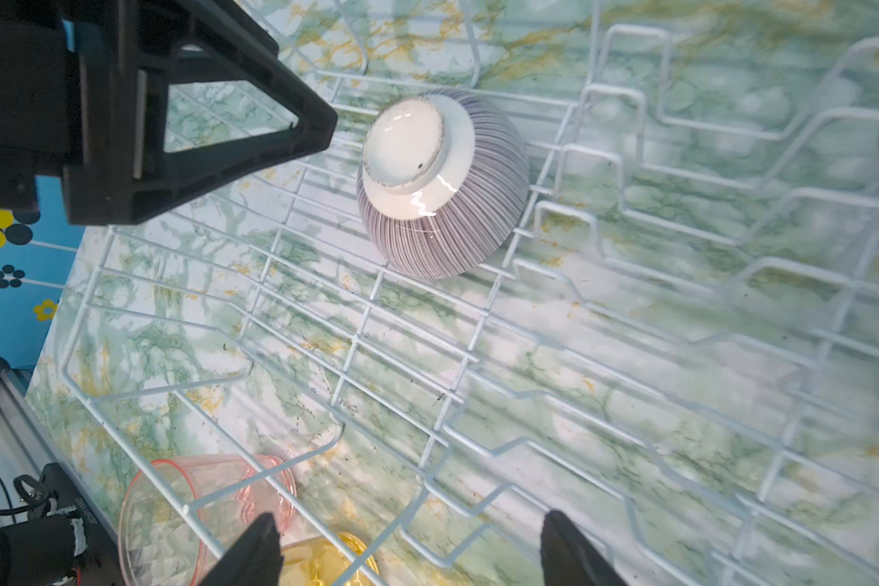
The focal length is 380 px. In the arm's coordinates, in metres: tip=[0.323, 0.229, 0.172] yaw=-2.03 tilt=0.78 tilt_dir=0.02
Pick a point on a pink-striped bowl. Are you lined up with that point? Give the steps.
Pink-striped bowl: at (447, 179)
Where the gripper would land, going straight down: (515, 450)
Offset right in the picture ≈ -0.013 m
Offset up in the picture ≈ 0.134 m
Picture right, in the arm's axes = (cos(yaw), sin(yaw)) = (cos(-2.03), sin(-2.03)) = (-0.443, -0.896)
Picture up, in the arm's axes = (-sin(yaw), cos(yaw)) = (0.896, -0.443)
Move = offset right × picture right + offset up × picture up = -0.013 × (-0.443, -0.896) + 0.134 × (0.896, -0.443) = (0.126, -0.048) m
Target = tip + move = (0.323, 0.229) + (0.126, -0.048) = (0.449, 0.181) m
Length of the move = √(0.126² + (-0.048)²) = 0.135 m
Lined up (within 0.02 m)? 0.135 ≥ 0.02, so no
